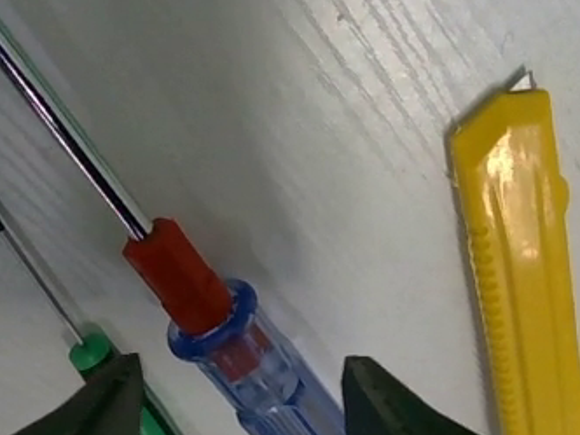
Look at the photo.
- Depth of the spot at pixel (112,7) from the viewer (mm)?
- 132 millimetres.
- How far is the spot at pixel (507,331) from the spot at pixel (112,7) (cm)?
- 12.0 centimetres.
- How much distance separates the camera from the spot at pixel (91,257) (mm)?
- 158 millimetres.
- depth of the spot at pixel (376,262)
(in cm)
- 17.1 centimetres.
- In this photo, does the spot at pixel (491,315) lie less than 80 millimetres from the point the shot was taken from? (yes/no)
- No.
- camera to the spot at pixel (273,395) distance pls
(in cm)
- 16.4 centimetres.
